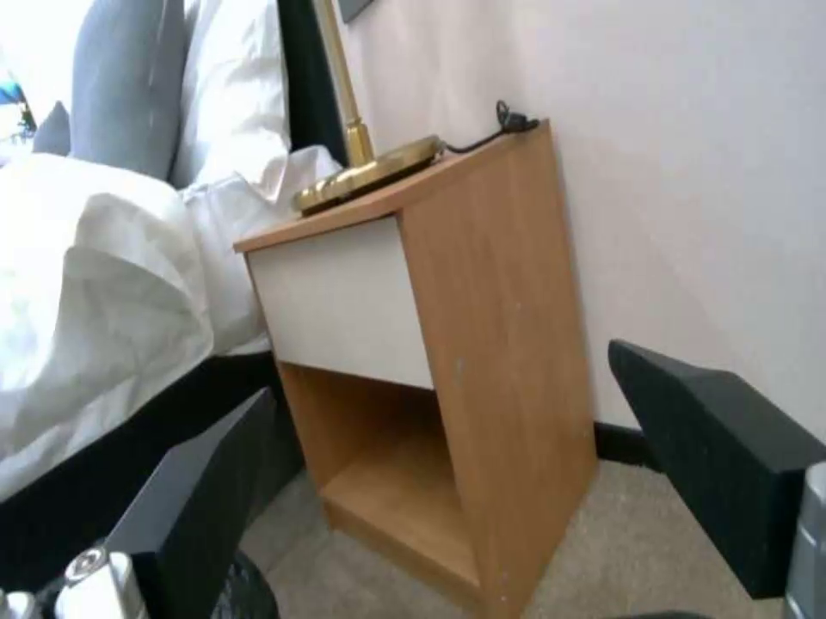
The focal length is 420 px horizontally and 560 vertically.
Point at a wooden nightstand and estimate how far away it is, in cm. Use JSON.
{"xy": [420, 303], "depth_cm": 42.3}
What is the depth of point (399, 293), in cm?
43.5
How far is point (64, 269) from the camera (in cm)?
44.3
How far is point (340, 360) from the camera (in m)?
0.558
